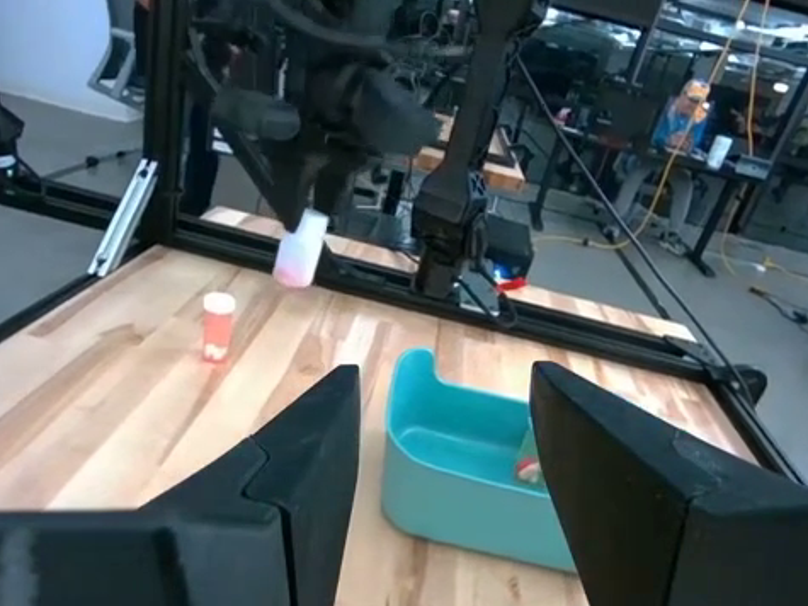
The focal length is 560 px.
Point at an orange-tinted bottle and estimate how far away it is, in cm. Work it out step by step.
Position in the image: (216, 325)
Edge pixels: (219, 291), (219, 361)
Size in pixels = 361 − 291 = 70 px
Physical size ≈ 6.6 cm
Distance from the camera = focal length × physical size / size in pixels = 560 × 6.6 / 70 = 52.8 cm
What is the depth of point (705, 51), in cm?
377.2
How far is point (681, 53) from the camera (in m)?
3.796
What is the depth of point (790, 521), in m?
0.049
